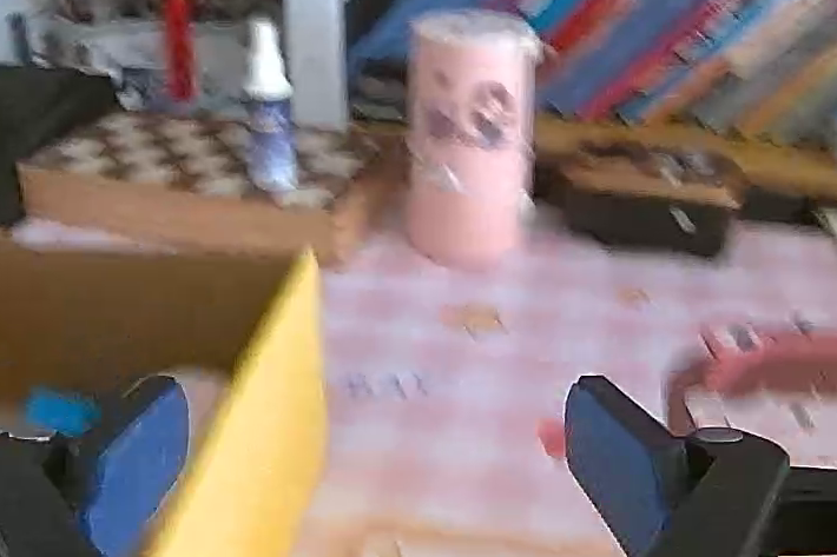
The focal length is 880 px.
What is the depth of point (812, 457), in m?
0.397
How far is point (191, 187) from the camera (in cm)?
61.3
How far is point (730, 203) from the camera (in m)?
0.571
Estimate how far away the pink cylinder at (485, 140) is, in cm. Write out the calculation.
Physical size ≈ 8.0 cm
Endpoints: (409, 136), (531, 143)
Apparent size = √((531 - 409)² + (143 - 136)²) = 122 px
Depth = focal length × physical size / apparent size = 880 × 8.0 / 122 = 57.7 cm
